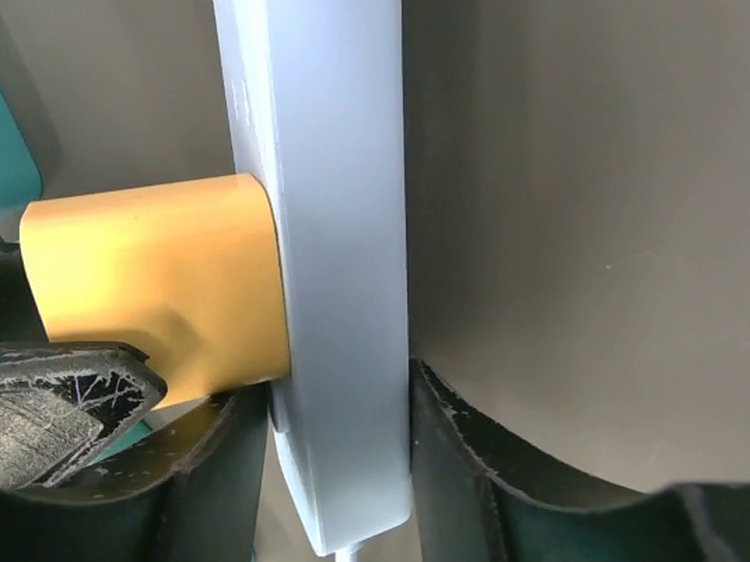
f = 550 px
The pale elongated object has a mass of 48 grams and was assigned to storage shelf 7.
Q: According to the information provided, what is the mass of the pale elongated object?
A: 48 grams
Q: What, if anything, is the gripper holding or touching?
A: A long, pale, box-shaped object
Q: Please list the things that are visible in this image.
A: Pale box-shaped object, yellow-orange piece, scuffed black part, dark gripper fingers, teal object, grey-brown surface
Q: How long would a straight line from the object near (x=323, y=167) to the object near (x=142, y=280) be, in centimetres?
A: 3.7 cm
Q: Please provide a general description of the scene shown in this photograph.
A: A long, pale, box-shaped object extends down from the top of the view and ends between two dark gripper fingers. A yellow-orange piece with rounded edges lies against its left side, next to a scuffed black part. The background is a plain grey-brown surface, with a teal object partly visible at the left edge.
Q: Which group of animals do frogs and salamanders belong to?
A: Frogs and salamanders are amphibians.
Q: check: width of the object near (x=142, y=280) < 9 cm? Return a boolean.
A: True
